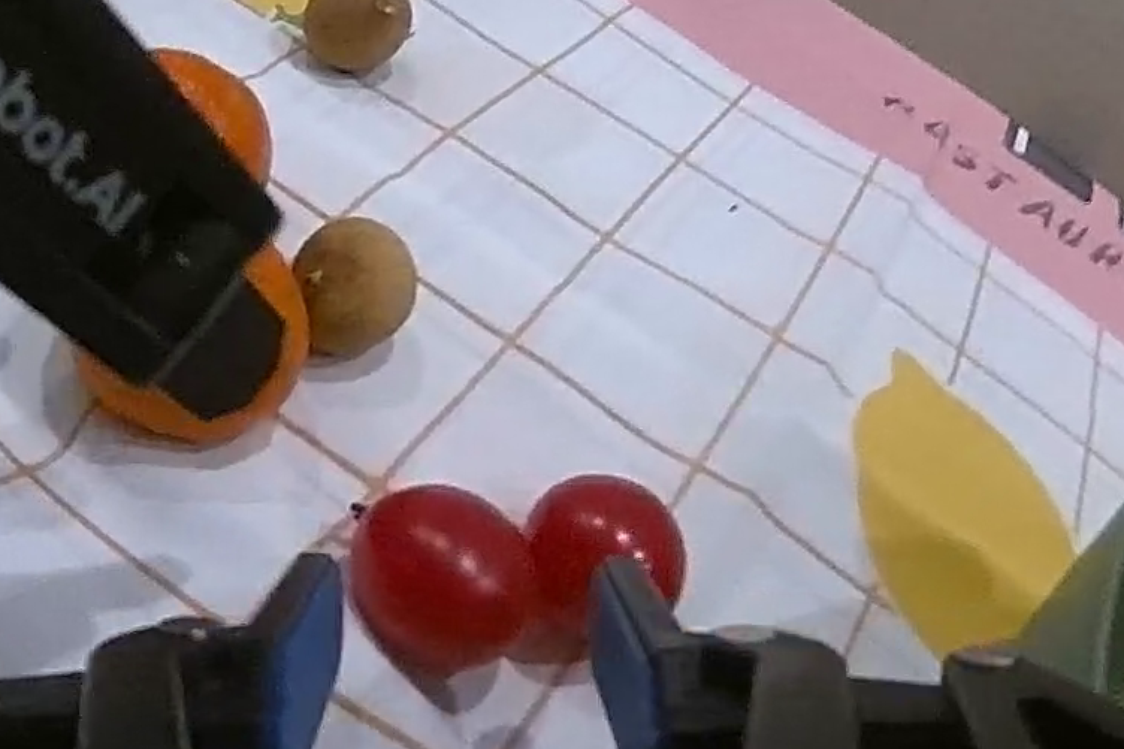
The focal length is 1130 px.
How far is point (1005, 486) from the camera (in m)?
0.259
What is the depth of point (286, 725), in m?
0.100
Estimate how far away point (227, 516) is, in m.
0.191
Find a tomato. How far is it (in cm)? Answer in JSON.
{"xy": [443, 588], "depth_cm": 17.7}
